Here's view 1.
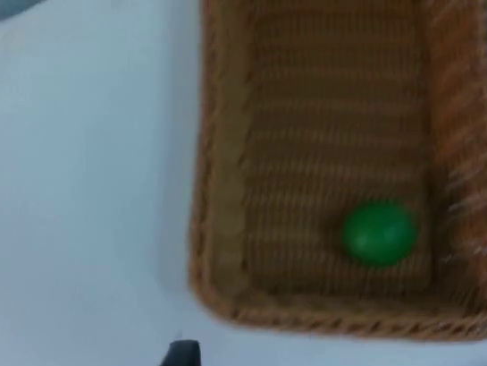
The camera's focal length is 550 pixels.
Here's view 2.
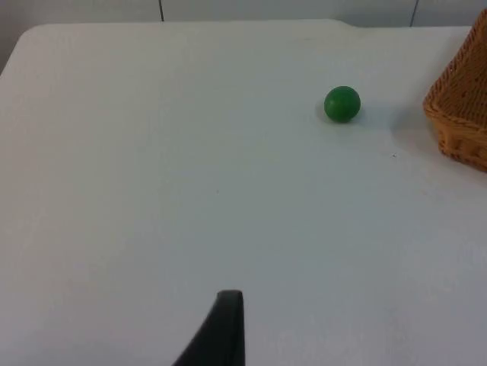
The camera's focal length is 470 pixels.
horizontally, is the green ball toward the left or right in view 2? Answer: Right.
